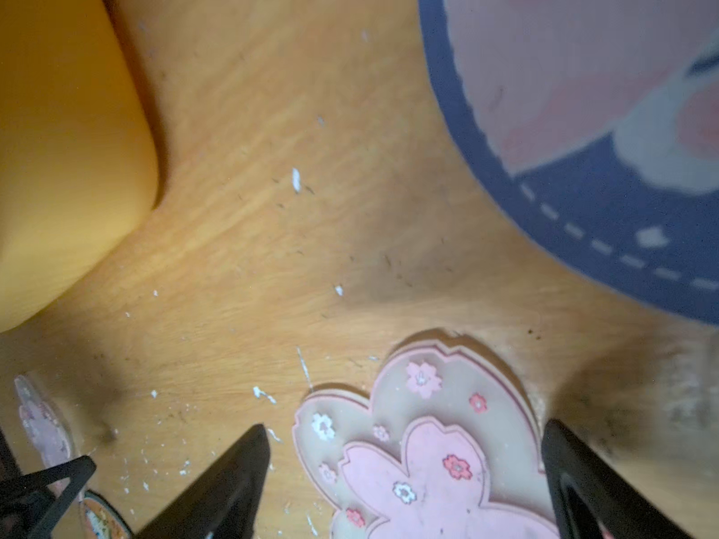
With the gripper held still, would the yellow box at (x=46, y=139) need to move right to line up with it? Write 1 for yes and 0 for no.
1

What sideways direction in this view does the round blue coaster at (x=662, y=222) need to be moved for it to be in line with the gripper?
Left

Which way do you shift the gripper sideways to widen the gap between it and the pink blossom-shaped coaster at (x=428, y=470)?
Left

In comparison to the yellow box at (x=46, y=139), how is the round blue coaster at (x=662, y=222) placed relative to the camera: farther or closer?
Closer

Will moving the gripper forward by 3 centimetres undershoot the pink blossom-shaped coaster at (x=428, y=470) at the fingertips? Write 1 for yes and 0 for no.
0

To widen the gap from the yellow box at (x=46, y=139), which vertical direction should the gripper move in the picture?
Down

